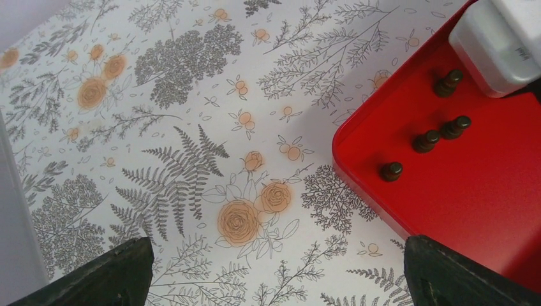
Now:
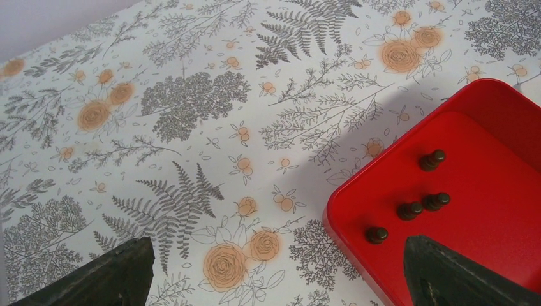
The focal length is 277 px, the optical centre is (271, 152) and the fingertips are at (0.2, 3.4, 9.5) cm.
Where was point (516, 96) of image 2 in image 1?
out of view
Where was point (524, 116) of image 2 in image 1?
out of view
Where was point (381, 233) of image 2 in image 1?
[395, 167]
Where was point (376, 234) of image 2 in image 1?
[390, 170]
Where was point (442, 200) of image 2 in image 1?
[461, 124]
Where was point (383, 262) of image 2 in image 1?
[401, 200]
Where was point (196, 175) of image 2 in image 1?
[199, 137]
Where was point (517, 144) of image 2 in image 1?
out of view
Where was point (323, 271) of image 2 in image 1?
[338, 216]
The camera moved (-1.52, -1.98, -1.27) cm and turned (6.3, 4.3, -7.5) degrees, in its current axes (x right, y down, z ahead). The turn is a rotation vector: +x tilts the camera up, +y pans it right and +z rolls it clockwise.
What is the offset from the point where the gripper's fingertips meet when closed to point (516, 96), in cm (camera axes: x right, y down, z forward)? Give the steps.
Match in image 1: out of view, so can't triangulate
Estimated depth ≈ 21.6 cm
Right of the camera ≈ 19.4 cm
Down from the camera ≈ -4.4 cm
Offset = (right, down, depth) − fingertips = (19.4, -4.4, 21.6) − (0.2, 3.4, 9.5) = (19.2, -7.8, 12.1) cm
Between the fingers? no
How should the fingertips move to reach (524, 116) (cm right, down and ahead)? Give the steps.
Match in image 1: out of view, so can't triangulate
Estimated depth ≈ 22.3 cm
Right of the camera ≈ 20.6 cm
Down from the camera ≈ -2.9 cm
Offset = (right, down, depth) − fingertips = (20.6, -2.9, 22.3) − (0.2, 3.4, 9.5) = (20.4, -6.3, 12.8) cm
Between the fingers? no
